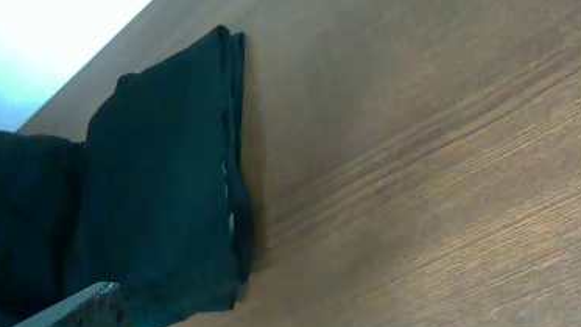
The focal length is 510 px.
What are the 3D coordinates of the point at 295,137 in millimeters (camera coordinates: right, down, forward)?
(6, -24, 471)

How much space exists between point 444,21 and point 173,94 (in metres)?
0.335

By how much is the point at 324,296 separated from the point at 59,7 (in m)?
0.541

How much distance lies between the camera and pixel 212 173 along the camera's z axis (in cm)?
51.7

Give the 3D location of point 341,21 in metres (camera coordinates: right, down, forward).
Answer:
(0.049, -0.134, 0.467)

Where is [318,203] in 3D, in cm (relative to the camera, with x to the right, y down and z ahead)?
(2.5, 3.3, 43.4)

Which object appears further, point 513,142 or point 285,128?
point 285,128

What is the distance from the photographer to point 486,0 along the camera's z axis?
0.369 metres

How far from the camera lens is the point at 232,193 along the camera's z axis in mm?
485

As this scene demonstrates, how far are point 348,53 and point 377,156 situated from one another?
0.351 feet

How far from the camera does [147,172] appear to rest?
59.7cm

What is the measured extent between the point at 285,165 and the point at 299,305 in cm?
12.4

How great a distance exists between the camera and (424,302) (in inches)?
13.77

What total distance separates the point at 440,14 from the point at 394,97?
0.078m

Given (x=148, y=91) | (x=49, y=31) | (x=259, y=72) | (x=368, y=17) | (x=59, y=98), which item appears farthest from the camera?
(x=59, y=98)

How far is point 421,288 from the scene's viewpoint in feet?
1.159

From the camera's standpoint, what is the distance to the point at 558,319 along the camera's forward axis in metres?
0.289

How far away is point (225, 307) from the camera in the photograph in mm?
470

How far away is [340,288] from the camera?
39.9 centimetres

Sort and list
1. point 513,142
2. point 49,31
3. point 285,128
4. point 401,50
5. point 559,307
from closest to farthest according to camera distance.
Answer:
point 559,307, point 513,142, point 401,50, point 285,128, point 49,31

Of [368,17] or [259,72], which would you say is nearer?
[368,17]

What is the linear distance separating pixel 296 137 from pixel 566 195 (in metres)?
0.242

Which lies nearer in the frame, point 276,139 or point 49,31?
point 276,139
